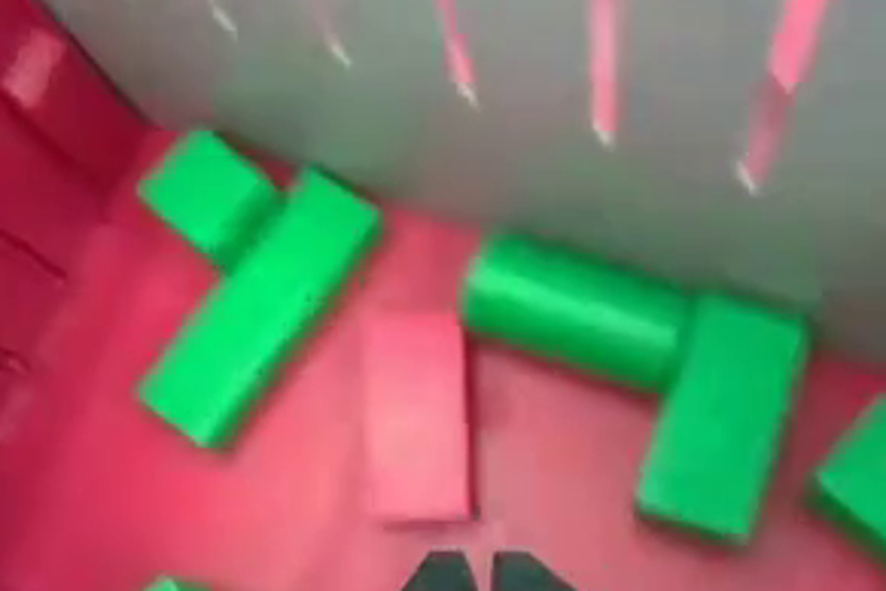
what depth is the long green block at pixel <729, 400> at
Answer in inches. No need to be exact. 11 inches.
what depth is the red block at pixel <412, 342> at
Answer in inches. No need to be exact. 12 inches.
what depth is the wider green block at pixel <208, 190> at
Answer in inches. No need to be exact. 12 inches.
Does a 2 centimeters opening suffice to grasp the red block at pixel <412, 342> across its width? Nope.
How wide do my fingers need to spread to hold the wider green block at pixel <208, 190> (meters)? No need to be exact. I'd say 0.04 meters.
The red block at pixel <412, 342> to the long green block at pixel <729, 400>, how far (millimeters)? My estimate is 95 millimeters.
